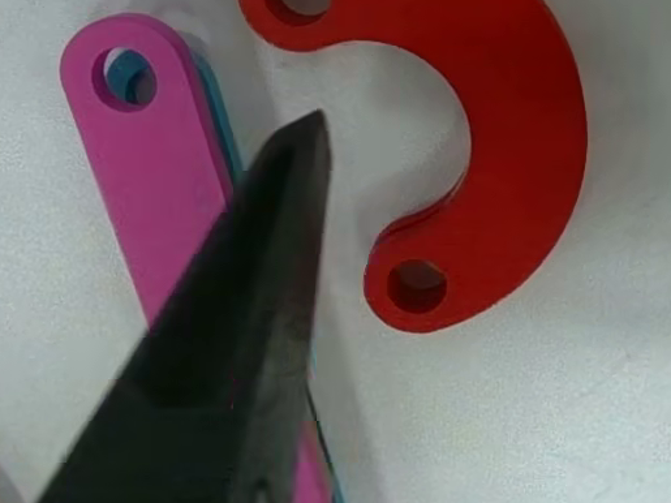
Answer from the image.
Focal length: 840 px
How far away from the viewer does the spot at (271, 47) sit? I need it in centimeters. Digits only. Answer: 13.4
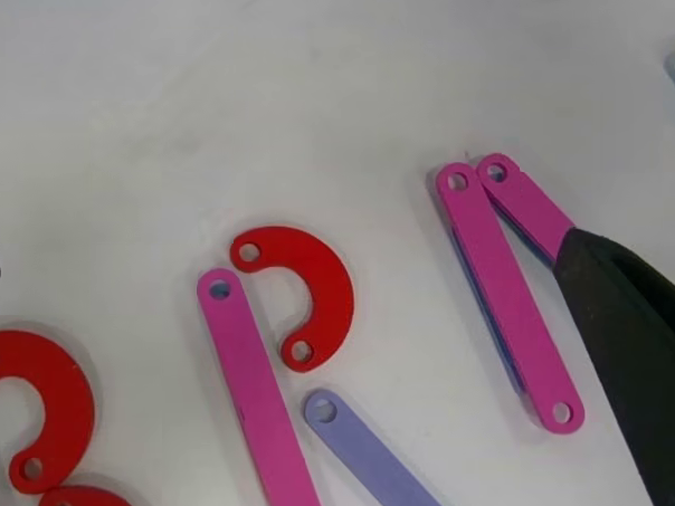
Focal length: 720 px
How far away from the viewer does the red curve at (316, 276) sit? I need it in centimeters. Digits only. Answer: 32.9
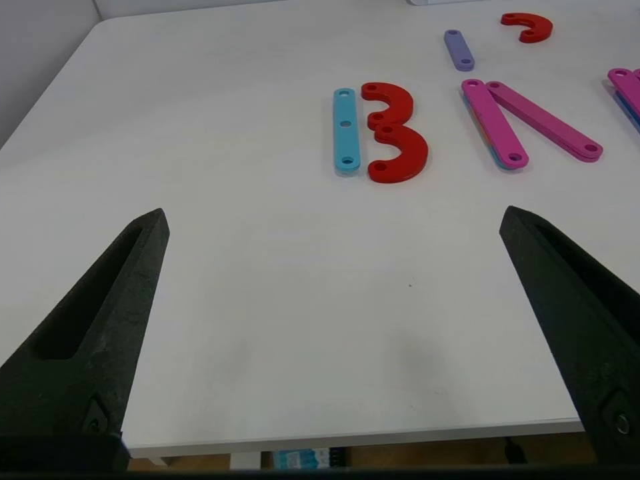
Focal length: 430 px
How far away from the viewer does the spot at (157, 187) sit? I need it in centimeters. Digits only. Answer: 34.1
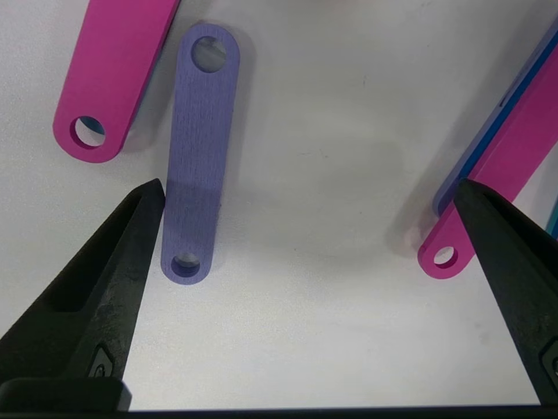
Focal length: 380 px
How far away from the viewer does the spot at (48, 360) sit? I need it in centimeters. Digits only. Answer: 6.3
